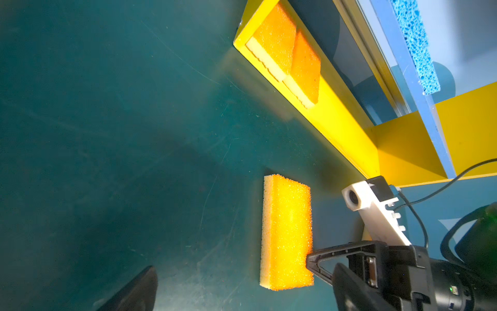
<question>From the camera's view, to catch the orange sponge located at (302, 80) before it topples sideways into the blue sponge located at (420, 38), put the support on its right or left side?</question>
<answer>right</answer>
<question>If the gripper swept sideways toward the blue sponge located at (420, 38), which of its sides, left or right, would the gripper reach last, as seen from the camera?</question>
<answer>right</answer>
